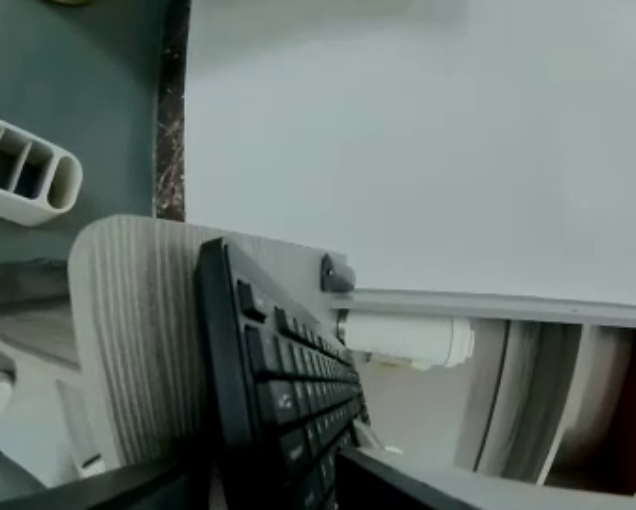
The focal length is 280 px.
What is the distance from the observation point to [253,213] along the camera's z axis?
0.52 m

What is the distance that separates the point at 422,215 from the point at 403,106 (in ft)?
0.63

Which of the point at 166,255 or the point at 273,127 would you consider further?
the point at 273,127

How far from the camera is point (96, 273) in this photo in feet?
0.20

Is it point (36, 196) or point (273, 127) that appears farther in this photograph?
point (273, 127)

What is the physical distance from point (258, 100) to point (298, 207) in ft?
0.79

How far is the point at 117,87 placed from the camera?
429mm

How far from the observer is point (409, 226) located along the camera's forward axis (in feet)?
1.53

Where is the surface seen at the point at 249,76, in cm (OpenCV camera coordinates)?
(-12.6, -37.4, 55.1)

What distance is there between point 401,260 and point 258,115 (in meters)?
0.38

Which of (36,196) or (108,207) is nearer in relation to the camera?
(36,196)

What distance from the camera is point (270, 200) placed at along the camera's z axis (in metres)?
0.51

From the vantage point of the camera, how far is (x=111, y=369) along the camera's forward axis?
2.72 inches

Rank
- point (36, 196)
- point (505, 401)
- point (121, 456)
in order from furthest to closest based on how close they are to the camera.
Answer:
point (505, 401) > point (36, 196) > point (121, 456)

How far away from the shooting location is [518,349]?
40.5 centimetres

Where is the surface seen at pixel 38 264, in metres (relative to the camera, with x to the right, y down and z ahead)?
(-0.386, -0.008, 0.287)

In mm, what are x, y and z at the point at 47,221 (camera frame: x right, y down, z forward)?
(-346, -65, 279)

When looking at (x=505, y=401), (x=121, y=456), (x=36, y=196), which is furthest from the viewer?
(x=505, y=401)

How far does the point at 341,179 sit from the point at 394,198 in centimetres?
9.2

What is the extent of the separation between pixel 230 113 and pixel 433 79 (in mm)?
379

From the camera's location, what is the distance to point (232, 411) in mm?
66

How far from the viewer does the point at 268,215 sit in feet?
1.68

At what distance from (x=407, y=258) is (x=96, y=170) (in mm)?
526
